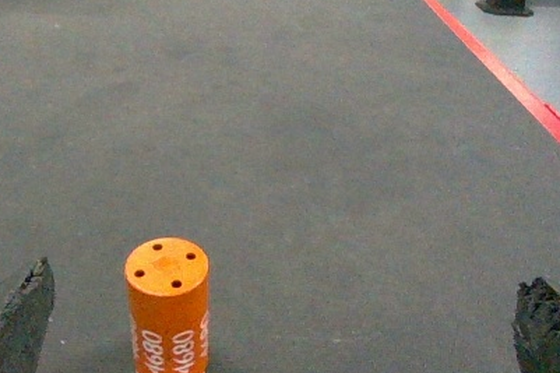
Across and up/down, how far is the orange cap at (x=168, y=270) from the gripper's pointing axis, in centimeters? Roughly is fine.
left: 4cm, then down: 14cm
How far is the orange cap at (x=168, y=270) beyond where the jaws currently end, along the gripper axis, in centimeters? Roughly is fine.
15cm
